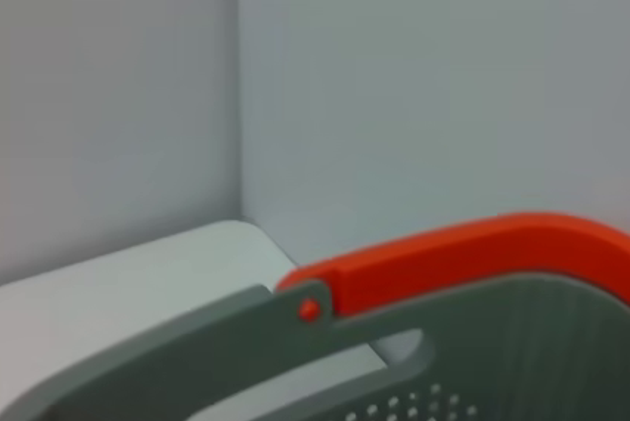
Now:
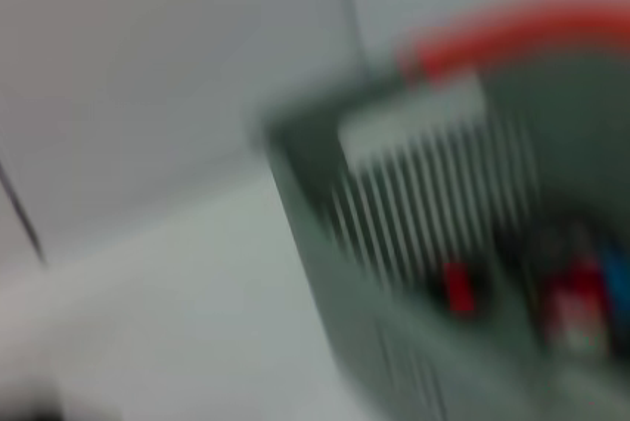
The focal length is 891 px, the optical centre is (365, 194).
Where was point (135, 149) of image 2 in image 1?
out of view
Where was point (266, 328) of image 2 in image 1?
out of view
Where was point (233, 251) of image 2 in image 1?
out of view
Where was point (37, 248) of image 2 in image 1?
out of view
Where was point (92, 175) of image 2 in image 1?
out of view
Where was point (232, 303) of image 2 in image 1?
out of view
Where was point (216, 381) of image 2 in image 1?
out of view
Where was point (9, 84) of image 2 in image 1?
out of view
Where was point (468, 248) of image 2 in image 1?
out of view
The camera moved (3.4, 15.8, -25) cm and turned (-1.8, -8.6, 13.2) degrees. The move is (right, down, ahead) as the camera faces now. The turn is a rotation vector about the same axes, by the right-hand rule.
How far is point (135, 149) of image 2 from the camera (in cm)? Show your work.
Match in image 1: out of view, so can't triangulate
Estimated depth ≈ 86.9 cm
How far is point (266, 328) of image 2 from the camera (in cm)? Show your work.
Match in image 1: out of view, so can't triangulate
Estimated depth ≈ 60.8 cm
